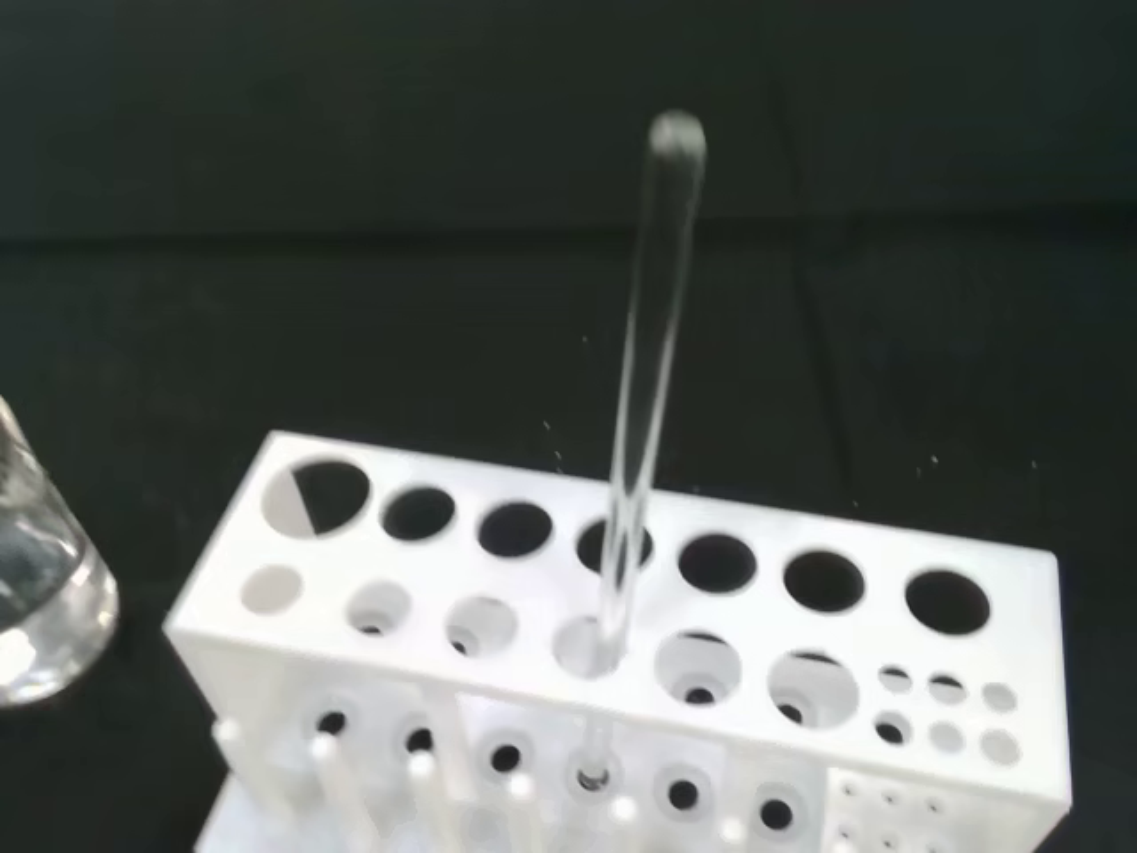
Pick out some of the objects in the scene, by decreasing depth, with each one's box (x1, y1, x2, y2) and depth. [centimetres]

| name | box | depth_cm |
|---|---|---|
| clear glass flask | [0, 398, 119, 707] | 35.4 |
| white test tube rack | [165, 434, 1071, 853] | 27.6 |

